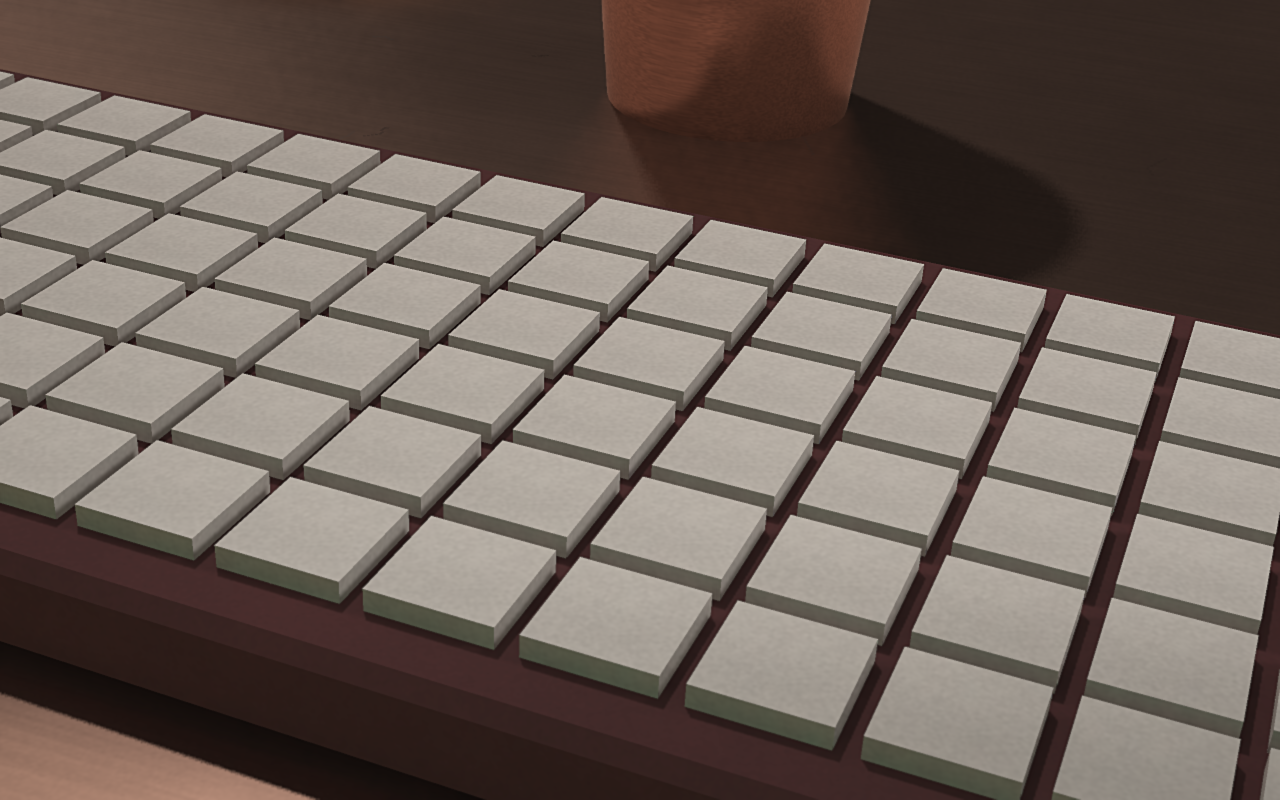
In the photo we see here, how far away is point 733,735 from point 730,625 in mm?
15

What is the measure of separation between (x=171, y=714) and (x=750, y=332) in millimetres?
101

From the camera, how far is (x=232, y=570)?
0.203m

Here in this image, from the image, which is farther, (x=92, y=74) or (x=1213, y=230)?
(x=92, y=74)

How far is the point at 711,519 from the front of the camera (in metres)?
0.212

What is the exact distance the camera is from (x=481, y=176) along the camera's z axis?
30.5 centimetres

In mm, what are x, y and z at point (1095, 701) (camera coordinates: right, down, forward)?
(47, 31, 186)

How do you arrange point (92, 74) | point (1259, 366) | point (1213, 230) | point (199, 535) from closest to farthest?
point (199, 535) → point (1259, 366) → point (1213, 230) → point (92, 74)

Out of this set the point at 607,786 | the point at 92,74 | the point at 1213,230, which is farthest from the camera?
the point at 92,74

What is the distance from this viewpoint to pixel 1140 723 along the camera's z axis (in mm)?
183

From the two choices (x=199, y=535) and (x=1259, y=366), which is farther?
(x=1259, y=366)

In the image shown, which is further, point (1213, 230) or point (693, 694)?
point (1213, 230)

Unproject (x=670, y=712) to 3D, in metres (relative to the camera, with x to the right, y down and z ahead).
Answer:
(0.003, 0.032, 0.185)

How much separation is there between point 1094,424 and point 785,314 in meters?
0.047

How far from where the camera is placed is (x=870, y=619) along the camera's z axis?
196mm

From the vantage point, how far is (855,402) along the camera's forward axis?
0.244 meters

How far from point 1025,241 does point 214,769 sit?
18.9 centimetres

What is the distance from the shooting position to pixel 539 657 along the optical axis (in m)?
0.191

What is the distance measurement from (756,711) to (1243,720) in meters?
0.050

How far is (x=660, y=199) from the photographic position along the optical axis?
0.335 metres

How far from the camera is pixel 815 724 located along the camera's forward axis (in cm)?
18.1

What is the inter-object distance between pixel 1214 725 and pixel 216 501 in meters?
0.114

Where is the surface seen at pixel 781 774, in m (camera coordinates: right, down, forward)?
(0.014, 0.037, 0.178)
